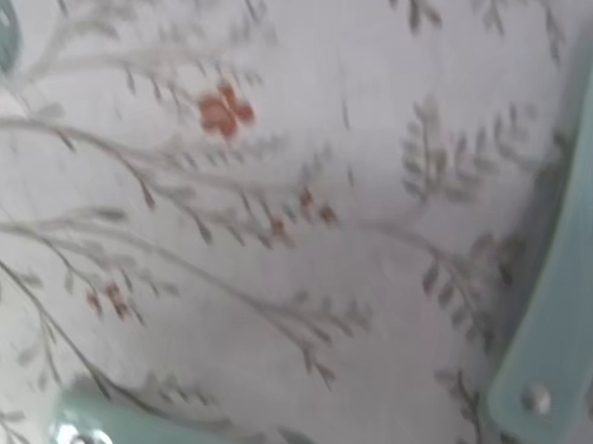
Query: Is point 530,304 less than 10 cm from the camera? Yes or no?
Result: no
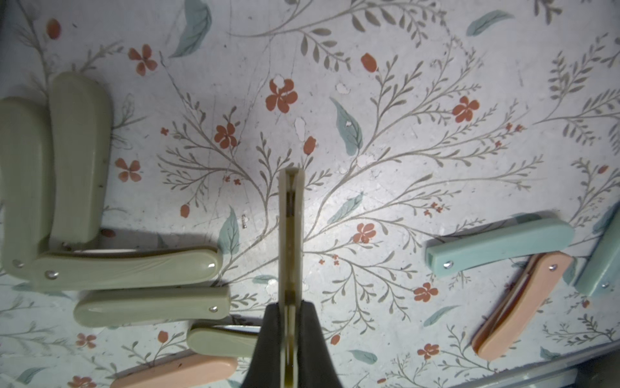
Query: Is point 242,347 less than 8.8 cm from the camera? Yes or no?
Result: no
